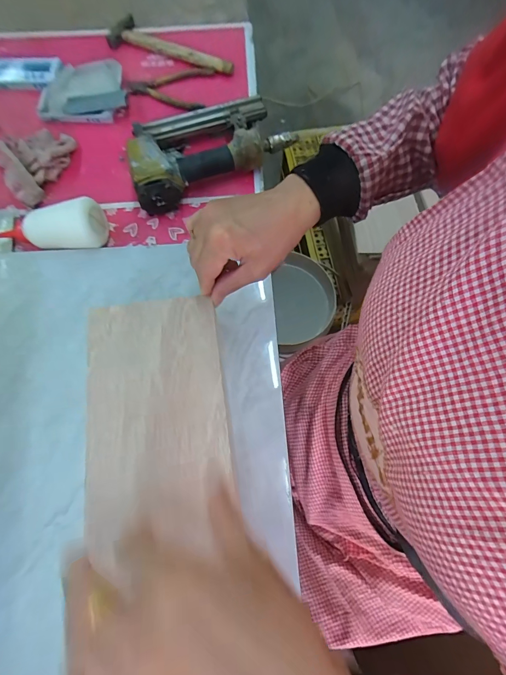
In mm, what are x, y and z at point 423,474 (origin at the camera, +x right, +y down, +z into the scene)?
(92, 74, 173)

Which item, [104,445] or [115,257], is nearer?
[104,445]

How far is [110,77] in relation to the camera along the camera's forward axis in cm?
57.8

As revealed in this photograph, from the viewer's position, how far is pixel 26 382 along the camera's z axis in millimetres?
393

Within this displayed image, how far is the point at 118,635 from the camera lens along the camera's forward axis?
0.503ft

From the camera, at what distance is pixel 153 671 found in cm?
14.1

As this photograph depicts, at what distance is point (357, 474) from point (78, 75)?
0.78 meters

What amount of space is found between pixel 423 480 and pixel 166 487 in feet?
0.65

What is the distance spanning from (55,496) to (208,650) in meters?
0.29

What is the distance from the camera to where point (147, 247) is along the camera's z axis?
1.483 ft

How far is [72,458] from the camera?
0.36 meters

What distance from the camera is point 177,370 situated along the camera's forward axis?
300 millimetres

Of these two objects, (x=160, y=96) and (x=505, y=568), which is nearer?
(x=505, y=568)

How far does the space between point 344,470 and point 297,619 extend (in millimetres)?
213

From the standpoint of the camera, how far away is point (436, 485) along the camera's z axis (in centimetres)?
16.5

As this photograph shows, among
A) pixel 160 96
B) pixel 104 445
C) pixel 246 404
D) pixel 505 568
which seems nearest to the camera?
pixel 505 568

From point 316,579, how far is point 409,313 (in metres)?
0.39

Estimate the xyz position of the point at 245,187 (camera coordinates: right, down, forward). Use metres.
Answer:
(-0.012, -0.241, 0.514)

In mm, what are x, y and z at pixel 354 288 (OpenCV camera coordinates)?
(233, -113, 738)

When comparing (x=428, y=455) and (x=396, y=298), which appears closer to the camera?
(x=428, y=455)

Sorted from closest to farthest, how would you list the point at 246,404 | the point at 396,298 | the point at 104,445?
1. the point at 396,298
2. the point at 104,445
3. the point at 246,404

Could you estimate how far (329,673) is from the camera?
0.473ft

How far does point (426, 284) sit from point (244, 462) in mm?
273
